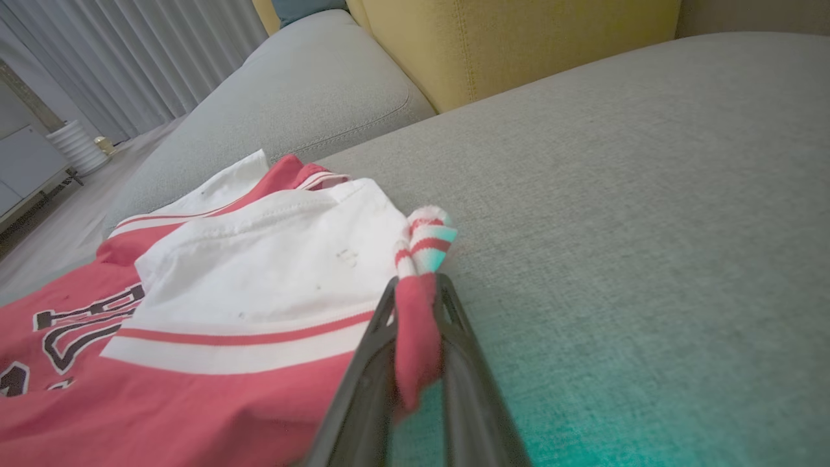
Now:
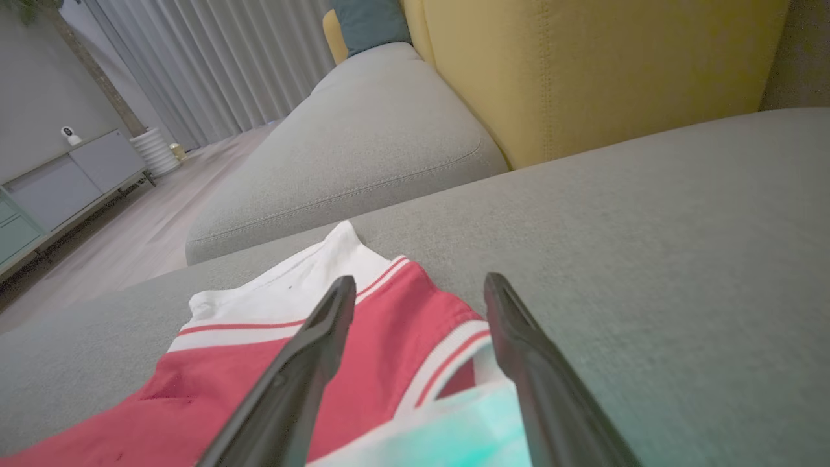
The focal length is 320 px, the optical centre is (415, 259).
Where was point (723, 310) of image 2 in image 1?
[603, 208]
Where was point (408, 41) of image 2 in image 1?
[344, 8]
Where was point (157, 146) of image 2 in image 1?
[80, 141]
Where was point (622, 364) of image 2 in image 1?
[500, 269]
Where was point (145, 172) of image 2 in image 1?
[69, 171]
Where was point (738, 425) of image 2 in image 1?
[607, 310]
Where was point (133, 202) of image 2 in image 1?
[59, 204]
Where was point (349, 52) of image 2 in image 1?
[281, 22]
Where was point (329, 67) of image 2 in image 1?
[262, 40]
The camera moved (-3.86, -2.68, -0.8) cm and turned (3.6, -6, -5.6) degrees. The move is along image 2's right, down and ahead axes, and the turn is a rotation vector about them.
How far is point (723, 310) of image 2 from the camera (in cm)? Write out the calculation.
Same point in image 1: (603, 208)
Lens distortion: too large to triangulate
Depth ≈ 13.2 cm
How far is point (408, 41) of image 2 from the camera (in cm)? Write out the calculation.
Same point in image 1: (344, 8)
Lens distortion: small
Corrected for the turn = (344, 8) rotated by (-3.6, 6, 5.6) degrees = (403, 38)
Shift in x = 403 - 408 = -5 px, too small to triangulate
Depth ≈ 218.4 cm
